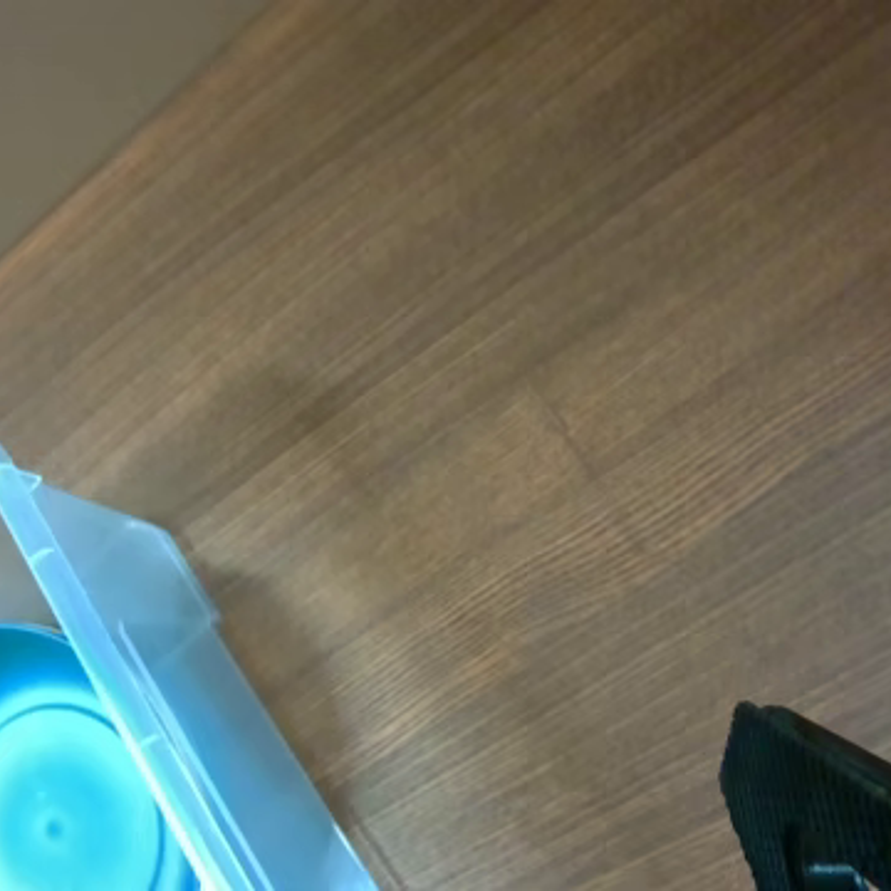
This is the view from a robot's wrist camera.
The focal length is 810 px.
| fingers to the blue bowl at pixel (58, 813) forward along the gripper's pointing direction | 0.200 m. |
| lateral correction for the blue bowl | Left. |
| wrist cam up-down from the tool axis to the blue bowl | 0.247 m down. |
